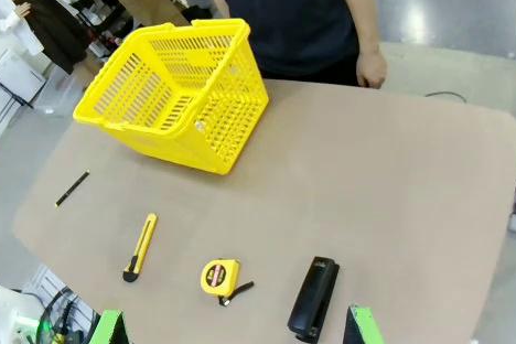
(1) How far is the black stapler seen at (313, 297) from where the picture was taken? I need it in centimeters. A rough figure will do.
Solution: around 52 cm
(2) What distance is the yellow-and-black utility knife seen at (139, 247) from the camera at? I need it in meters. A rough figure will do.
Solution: around 0.77 m
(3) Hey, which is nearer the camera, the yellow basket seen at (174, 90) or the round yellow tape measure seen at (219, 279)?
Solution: the round yellow tape measure
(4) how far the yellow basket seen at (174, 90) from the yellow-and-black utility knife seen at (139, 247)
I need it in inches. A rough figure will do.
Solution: around 16 in
